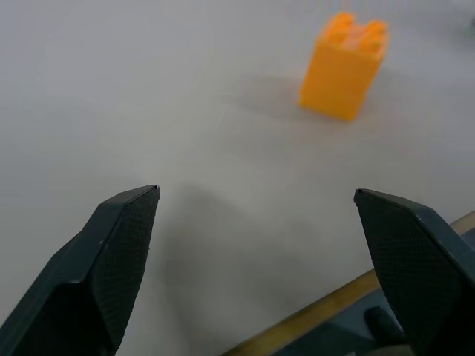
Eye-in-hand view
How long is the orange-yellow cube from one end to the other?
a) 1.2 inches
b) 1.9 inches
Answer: b
